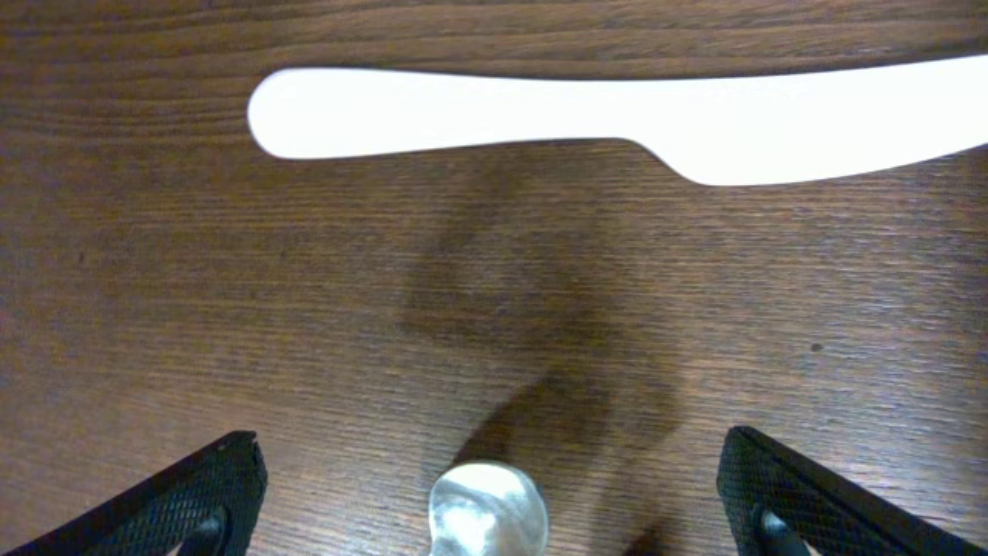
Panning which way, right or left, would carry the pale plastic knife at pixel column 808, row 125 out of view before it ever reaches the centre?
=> left
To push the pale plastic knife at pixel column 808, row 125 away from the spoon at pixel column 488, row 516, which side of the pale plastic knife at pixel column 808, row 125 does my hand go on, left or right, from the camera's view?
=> left
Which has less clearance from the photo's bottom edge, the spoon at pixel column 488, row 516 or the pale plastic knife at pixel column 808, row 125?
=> the spoon
